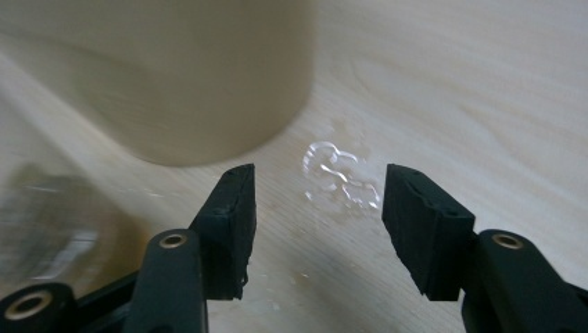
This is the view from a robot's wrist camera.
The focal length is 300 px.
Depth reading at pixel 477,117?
0.164 m
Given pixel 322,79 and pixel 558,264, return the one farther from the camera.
Pixel 322,79
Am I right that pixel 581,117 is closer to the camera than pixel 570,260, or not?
No
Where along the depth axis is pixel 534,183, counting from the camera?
0.143 m
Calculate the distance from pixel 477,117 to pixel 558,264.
0.079 m
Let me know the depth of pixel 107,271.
0.129 m
